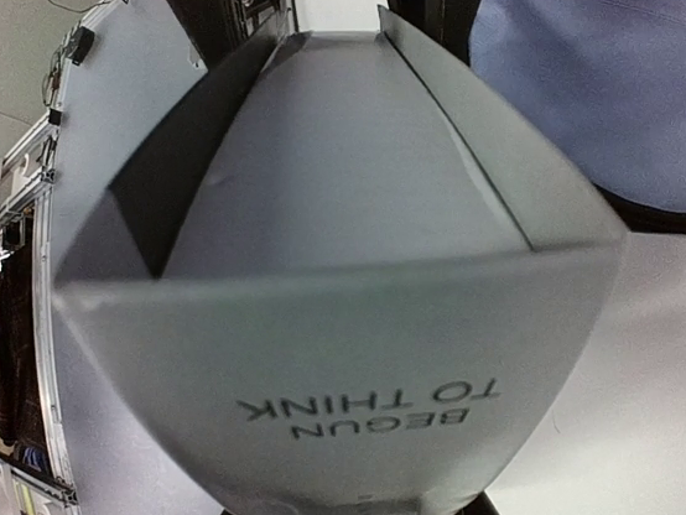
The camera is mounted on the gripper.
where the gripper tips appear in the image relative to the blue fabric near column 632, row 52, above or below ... below
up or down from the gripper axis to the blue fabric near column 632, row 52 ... up
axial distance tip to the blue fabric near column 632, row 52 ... 22.5 cm
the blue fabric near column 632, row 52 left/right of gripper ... right
